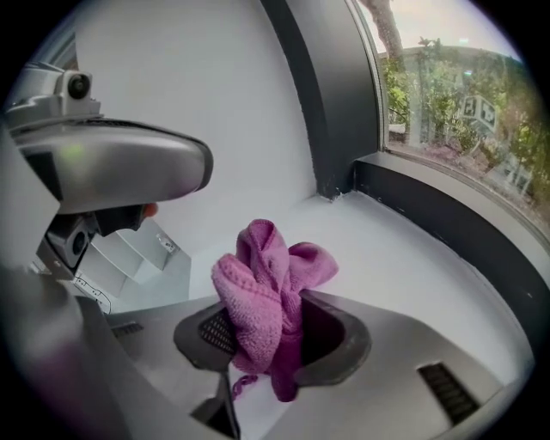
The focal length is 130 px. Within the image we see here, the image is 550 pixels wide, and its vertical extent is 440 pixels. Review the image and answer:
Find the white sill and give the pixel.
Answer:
(412, 266)

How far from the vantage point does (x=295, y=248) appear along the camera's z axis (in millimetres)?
111

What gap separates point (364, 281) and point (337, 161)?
5.71 inches

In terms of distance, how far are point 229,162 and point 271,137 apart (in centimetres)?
6.4

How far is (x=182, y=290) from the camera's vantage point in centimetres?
66.3

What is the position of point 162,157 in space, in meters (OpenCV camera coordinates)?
(-0.040, -0.023, 0.035)

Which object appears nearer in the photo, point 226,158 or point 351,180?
point 226,158

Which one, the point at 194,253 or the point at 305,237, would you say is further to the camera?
the point at 194,253

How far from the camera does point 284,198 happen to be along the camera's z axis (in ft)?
0.674

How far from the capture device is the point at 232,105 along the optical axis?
4.52 inches

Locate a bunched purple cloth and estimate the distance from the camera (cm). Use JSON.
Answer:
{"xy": [266, 292], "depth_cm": 7.2}

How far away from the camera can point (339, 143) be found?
0.138m

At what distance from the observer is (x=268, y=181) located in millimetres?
182

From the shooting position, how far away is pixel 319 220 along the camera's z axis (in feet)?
0.564

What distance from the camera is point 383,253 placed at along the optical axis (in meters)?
0.107

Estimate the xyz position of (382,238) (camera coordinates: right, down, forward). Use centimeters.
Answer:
(12.0, 1.7, 11.9)

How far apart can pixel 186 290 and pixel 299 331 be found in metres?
0.871

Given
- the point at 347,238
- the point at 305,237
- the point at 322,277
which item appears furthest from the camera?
the point at 305,237

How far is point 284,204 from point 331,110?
0.145 metres
